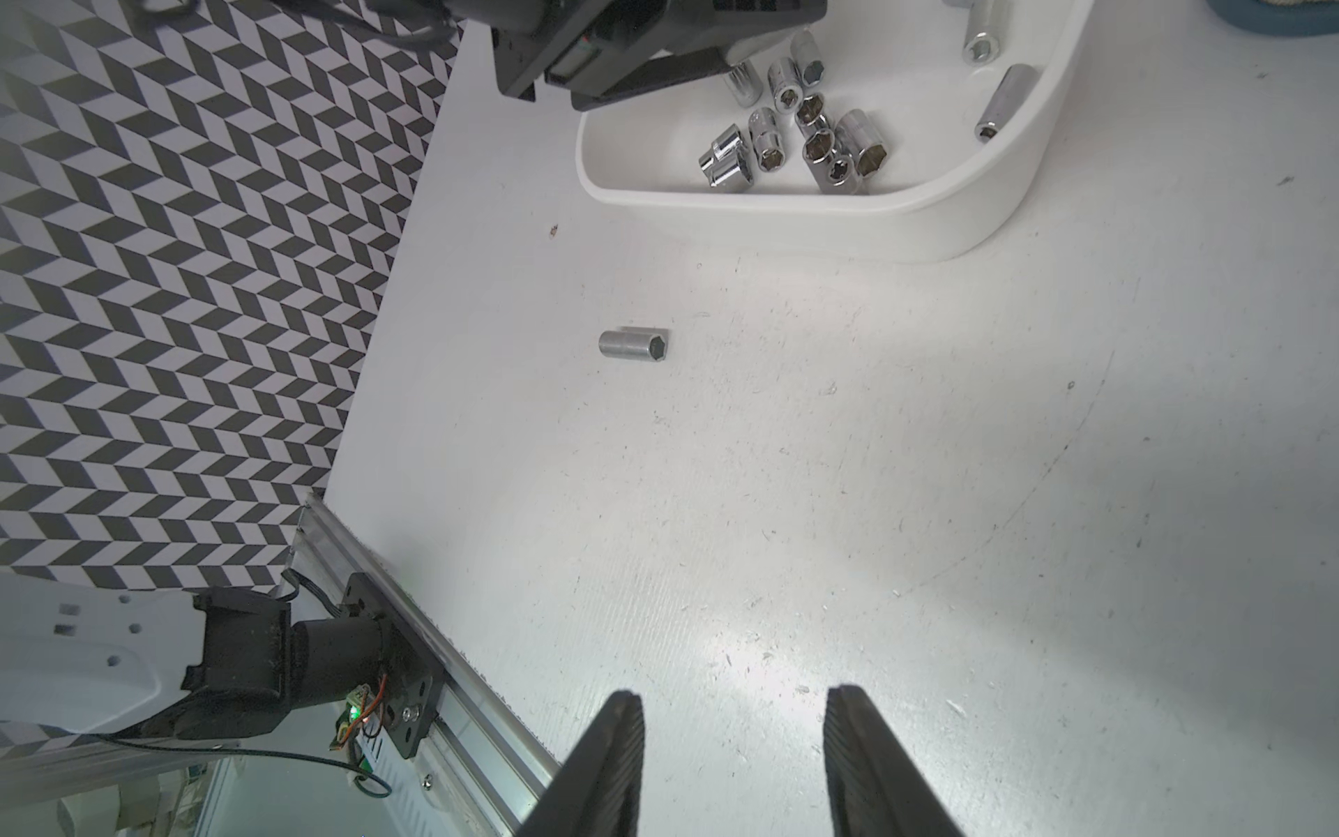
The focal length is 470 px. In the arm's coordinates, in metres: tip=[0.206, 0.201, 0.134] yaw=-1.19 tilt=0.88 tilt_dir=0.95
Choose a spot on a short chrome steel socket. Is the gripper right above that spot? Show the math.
Short chrome steel socket: pixel (783, 74)
Where the gripper would land: (862, 631)
Error right in the image ≈ -0.019 m
Error up in the image ≈ 0.268 m
Image right, in the arm's axes = (cos(yaw), sin(yaw)) = (cos(-1.19), sin(-1.19)) = (0.372, -0.928)
Image up, in the arm's axes = (-sin(yaw), cos(yaw)) = (0.928, 0.372)
Move = error right × image right + error up × image up = -0.019 × (0.372, -0.928) + 0.268 × (0.928, 0.372) = (0.242, 0.117) m
Goal = tip + move = (0.206, 0.201) + (0.242, 0.117) = (0.448, 0.318) m
Distance to move = √(0.242² + 0.117²) = 0.269 m
Lined up (within 0.02 m)? 0.269 ≥ 0.02, so no
